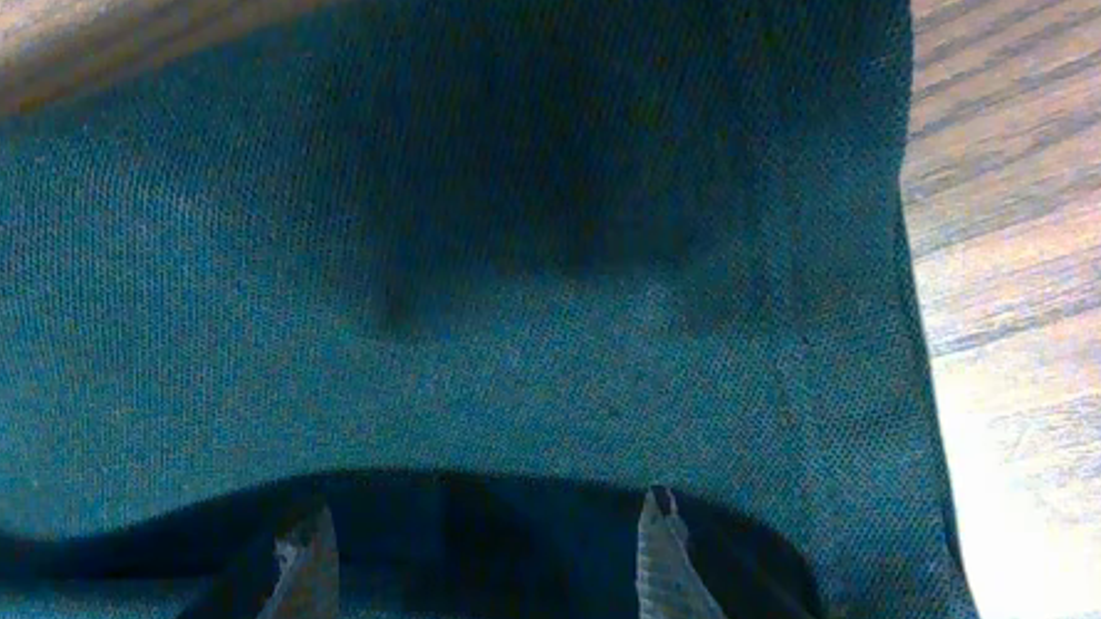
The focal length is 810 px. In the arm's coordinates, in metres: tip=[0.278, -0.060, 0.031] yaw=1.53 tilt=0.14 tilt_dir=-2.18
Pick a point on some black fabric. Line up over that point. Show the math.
Black fabric: pixel (476, 231)
Where the gripper would land: (511, 391)
Offset right in the picture ≈ -0.006 m
Offset up in the picture ≈ 0.028 m
Picture right, in the arm's axes = (cos(yaw), sin(yaw)) = (cos(1.53), sin(1.53)) = (0.041, 0.999)
Picture up, in the arm's axes = (-sin(yaw), cos(yaw)) = (-0.999, 0.041)
Move = offset right * picture right + offset up * picture up = -0.006 * (0.041, 0.999) + 0.028 * (-0.999, 0.041) = (-0.028, -0.005) m
New position = tip + move = (0.278, -0.060) + (-0.028, -0.005) = (0.250, -0.065) m
Length of the move = sqrt((-0.028)^2 + (-0.005)^2) = 0.028 m
Already lined up (within 0.02 m)? 0.028 >= 0.02, so no
